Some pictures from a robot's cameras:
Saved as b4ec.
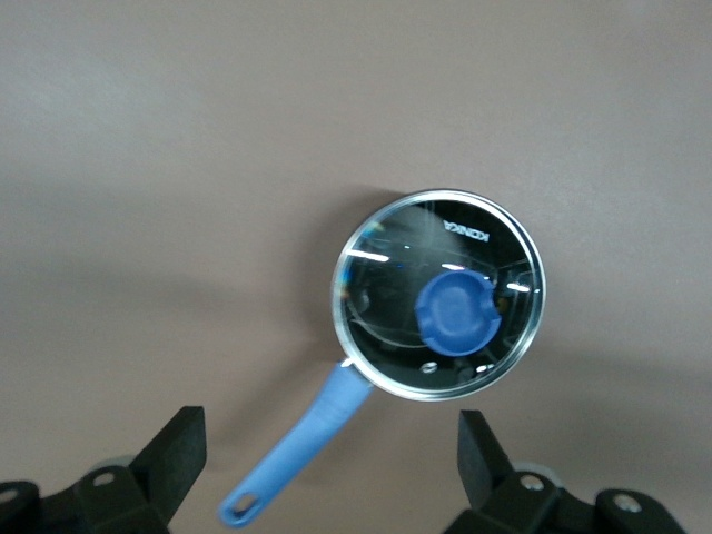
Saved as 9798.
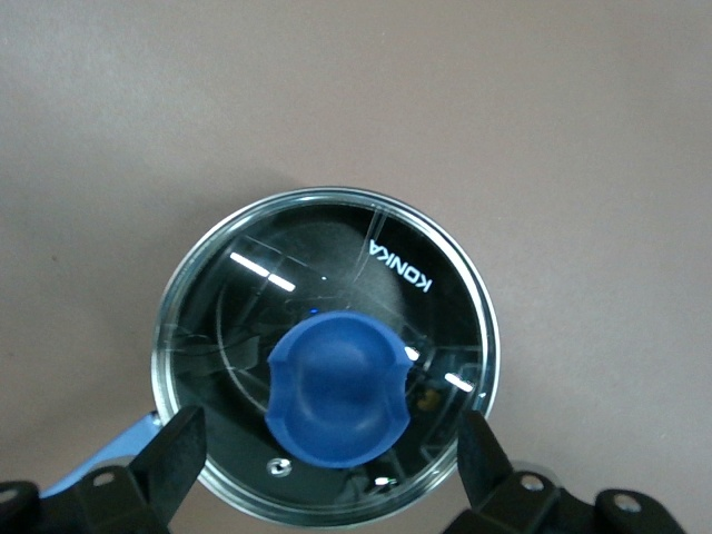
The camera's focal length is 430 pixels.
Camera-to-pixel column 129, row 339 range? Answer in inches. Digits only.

11.1

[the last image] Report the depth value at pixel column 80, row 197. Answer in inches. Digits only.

10.8

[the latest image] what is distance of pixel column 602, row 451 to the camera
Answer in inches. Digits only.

12.8

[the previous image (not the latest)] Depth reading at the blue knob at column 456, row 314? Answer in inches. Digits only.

11.8

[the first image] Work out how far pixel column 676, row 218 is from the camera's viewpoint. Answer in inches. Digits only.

17.0

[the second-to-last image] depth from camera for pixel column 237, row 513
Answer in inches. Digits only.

14.1

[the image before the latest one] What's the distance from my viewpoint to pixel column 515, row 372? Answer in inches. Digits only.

17.7

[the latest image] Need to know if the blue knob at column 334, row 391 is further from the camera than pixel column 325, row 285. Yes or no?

no

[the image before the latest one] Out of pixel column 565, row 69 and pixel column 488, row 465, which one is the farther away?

pixel column 565, row 69

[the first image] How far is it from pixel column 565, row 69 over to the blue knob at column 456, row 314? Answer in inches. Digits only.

10.7

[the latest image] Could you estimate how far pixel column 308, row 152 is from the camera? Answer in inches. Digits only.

11.3

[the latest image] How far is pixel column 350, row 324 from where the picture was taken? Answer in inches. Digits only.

6.6

